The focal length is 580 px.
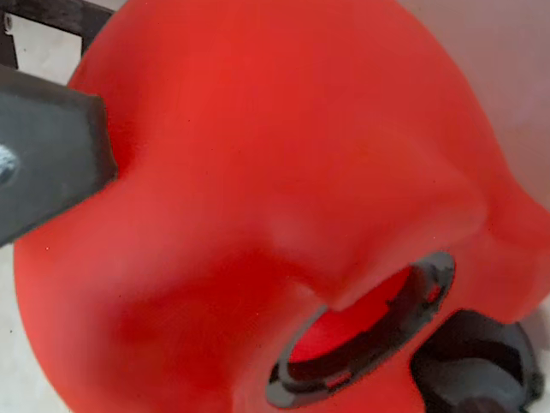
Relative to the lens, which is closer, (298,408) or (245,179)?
(245,179)

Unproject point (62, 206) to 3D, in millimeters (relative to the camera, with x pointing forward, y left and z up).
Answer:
(97, 38, 0)

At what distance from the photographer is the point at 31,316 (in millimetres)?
110

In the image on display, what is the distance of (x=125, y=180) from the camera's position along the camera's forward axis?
101 mm

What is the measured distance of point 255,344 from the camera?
0.101m

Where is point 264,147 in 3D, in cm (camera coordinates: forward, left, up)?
(9.7, 0.2, 1.0)

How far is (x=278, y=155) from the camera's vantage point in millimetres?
97

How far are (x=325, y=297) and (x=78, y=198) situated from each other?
4.4 cm

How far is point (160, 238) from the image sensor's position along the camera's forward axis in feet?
0.322

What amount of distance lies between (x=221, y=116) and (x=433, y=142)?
3.8 centimetres

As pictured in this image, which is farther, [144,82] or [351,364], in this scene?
[351,364]

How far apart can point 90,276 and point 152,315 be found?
0.013 metres

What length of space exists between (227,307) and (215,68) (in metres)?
0.039

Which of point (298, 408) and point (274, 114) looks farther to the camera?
point (298, 408)

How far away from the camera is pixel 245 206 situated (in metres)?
0.096

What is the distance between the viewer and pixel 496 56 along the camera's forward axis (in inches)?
6.52

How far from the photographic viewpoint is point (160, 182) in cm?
9.9

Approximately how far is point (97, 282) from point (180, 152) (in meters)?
0.026

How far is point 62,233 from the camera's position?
10.4 cm

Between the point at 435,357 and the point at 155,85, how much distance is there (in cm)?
8.9

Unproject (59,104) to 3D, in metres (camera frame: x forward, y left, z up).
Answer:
(0.092, 0.037, 0.016)
